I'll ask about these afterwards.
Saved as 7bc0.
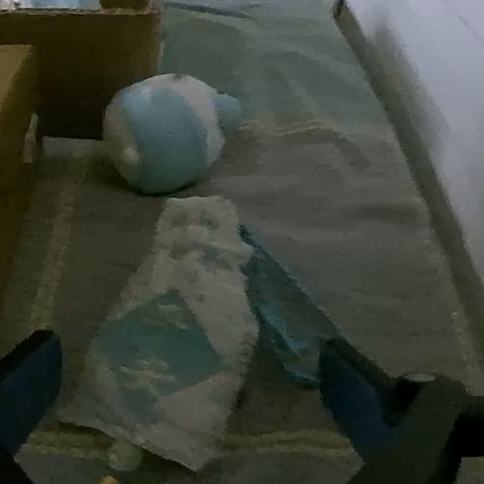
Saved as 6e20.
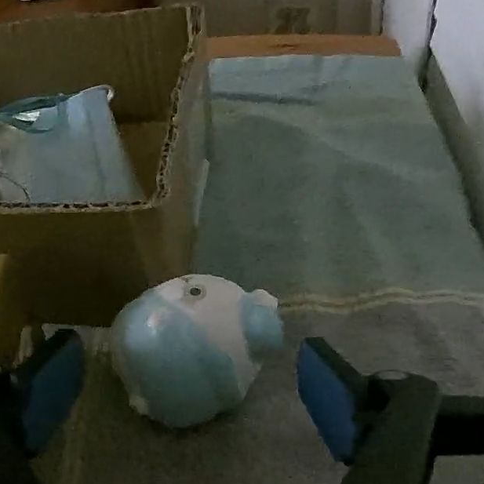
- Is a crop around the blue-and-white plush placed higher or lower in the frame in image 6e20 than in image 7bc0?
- lower
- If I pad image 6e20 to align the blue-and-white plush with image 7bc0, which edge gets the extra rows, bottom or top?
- bottom
